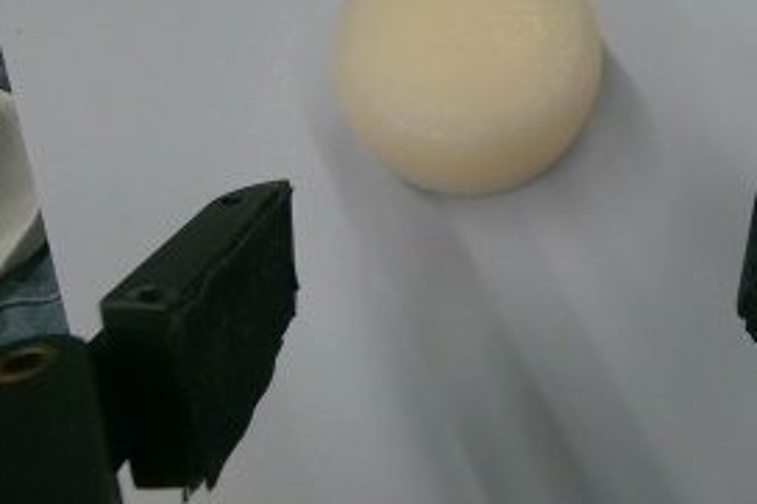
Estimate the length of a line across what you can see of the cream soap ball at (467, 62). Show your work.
Physical size ≈ 6.3 cm
Opposite edges: (335, 62), (599, 62)
Size in pixels = 599 - 335 = 264 px
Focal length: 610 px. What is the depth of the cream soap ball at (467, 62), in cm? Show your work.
Depth = focal length · physical size / size in pixels = 610 · 6.3 / 264 = 14.6 cm
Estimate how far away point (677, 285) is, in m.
0.150
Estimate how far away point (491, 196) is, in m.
0.163
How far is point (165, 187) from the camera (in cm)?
17.2
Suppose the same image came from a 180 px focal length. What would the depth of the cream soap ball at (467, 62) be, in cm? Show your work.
Depth = focal length · physical size / size in pixels = 180 · 6.3 / 264 = 4.3 cm
